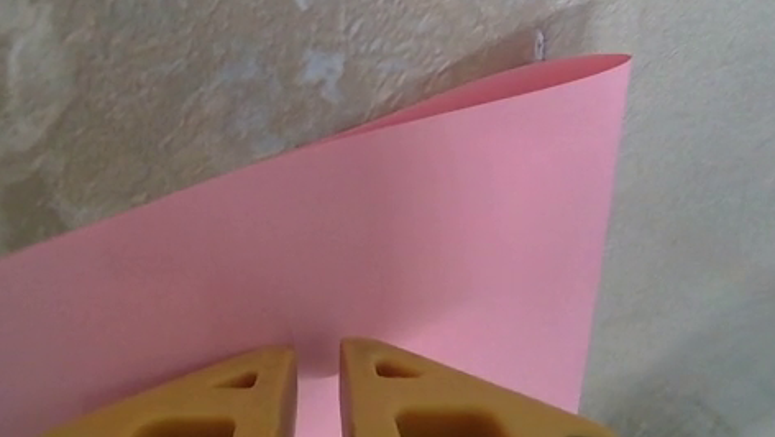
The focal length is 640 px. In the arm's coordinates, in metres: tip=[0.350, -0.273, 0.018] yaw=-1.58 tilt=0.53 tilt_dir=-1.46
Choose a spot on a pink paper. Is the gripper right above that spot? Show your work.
Pink paper: pixel (437, 232)
Spot straight below the gripper: (310, 367)
Gap right in the picture ≈ 0.021 m
Gap up in the picture ≈ 0.017 m
Picture right, in the arm's axes = (cos(yaw), sin(yaw)) = (cos(-1.58), sin(-1.58)) = (-0.009, -1.000)
Picture up, in the arm's axes = (-sin(yaw), cos(yaw)) = (1.000, -0.009)
Move = gap right × picture right + gap up × picture up = 0.021 × (-0.009, -1.000) + 0.017 × (1.000, -0.009) = (0.017, -0.021) m
Goal = tip + move = (0.350, -0.273) + (0.017, -0.021) = (0.367, -0.294) m
Length of the move = √(0.017² + (-0.021)²) = 0.027 m
Lined up (within 0.02 m)? 0.027 ≥ 0.02, so no
